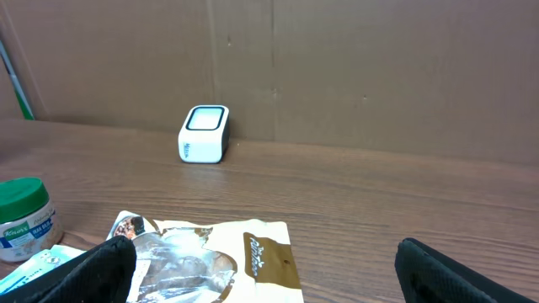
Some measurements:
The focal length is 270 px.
Which way is the green-capped container at column 30, row 226 from the gripper, left or right?
left
Does the green round cap at column 23, row 192 lie closer than 0.2 m to the tips of the claw? (yes/no)
no
Distance from the jaw tips to the green-capped container at column 30, row 226 along the approach axis? Use m.
about 0.181 m
